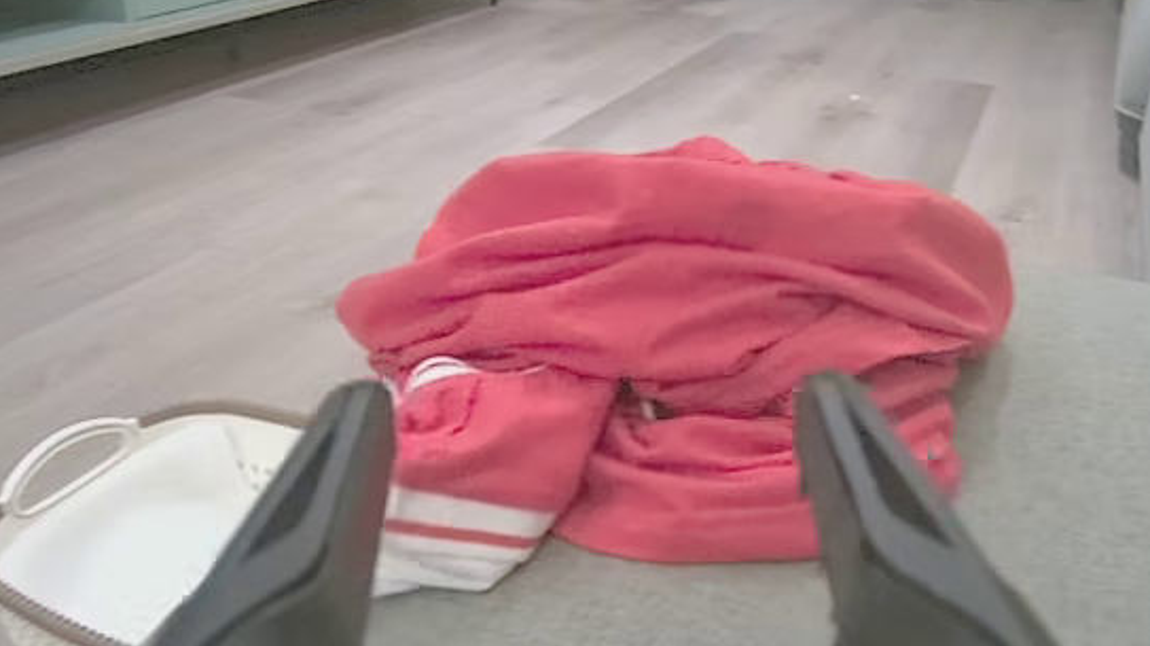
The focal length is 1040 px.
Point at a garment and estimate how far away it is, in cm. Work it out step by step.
Pixel: (621, 301)
Endpoints: (661, 151), (699, 560)
Size in pixels = sqrt((699 - 661)^2 + (560 - 151)^2) = 411 px
True size: about 12.7 cm
Distance from the camera = focal length * true size / size in pixels = 1040 * 12.7 / 411 = 32.1 cm
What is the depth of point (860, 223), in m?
0.329
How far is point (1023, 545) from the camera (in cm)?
31.0
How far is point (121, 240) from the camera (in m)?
1.494
